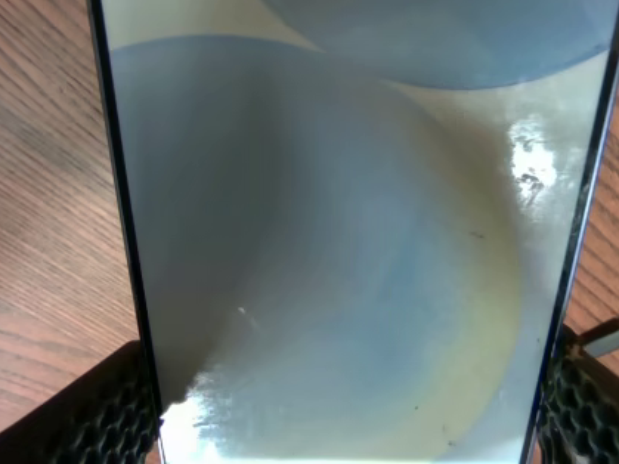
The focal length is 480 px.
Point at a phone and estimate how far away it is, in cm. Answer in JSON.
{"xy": [361, 79], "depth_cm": 7.0}
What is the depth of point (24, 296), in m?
0.210
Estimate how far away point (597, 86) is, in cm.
7.0
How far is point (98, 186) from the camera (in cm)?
18.1
